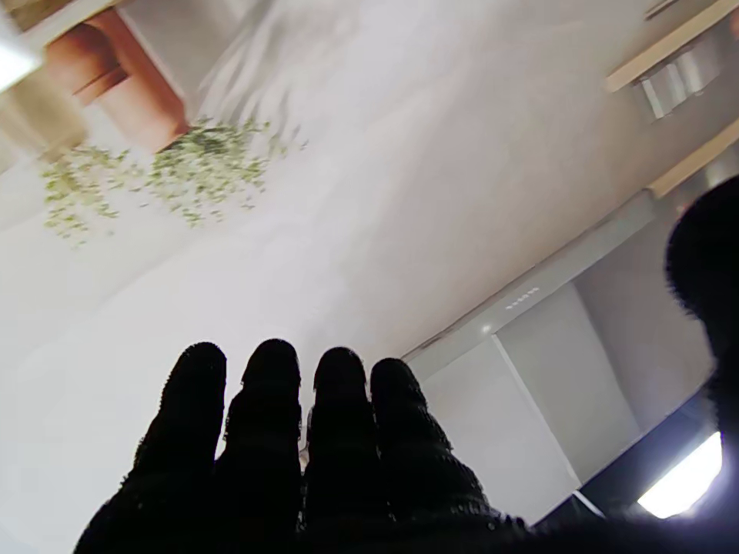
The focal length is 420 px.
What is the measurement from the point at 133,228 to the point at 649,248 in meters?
0.83

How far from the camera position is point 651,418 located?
0.88m

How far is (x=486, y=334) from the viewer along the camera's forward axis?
71.6 cm

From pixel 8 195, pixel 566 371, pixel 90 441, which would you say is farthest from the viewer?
pixel 566 371

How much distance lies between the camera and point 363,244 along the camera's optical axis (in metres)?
0.65

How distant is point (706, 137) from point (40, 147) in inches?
39.71

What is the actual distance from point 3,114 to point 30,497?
54.2cm

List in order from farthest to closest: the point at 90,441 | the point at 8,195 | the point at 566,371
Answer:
1. the point at 566,371
2. the point at 90,441
3. the point at 8,195

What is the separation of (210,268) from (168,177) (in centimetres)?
13.5

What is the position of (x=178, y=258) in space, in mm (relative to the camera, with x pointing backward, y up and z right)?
(-577, 25, -267)

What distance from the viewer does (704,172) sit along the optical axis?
0.75 m

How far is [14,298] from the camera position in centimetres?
52.4

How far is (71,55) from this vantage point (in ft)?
1.56

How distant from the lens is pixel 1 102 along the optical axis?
1.526ft

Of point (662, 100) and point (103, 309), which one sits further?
point (662, 100)

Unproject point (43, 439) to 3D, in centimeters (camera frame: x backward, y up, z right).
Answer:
(-58.2, -23.6, -47.1)

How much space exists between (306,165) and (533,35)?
384mm

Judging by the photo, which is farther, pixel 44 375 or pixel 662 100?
pixel 662 100

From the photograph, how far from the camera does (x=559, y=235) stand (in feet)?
2.35

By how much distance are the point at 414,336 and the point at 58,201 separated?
54.5 cm

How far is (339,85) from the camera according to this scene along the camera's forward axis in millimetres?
583

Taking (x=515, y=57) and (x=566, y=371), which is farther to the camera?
(x=566, y=371)

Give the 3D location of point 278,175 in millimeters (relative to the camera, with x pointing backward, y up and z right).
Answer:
(-590, 143, -130)
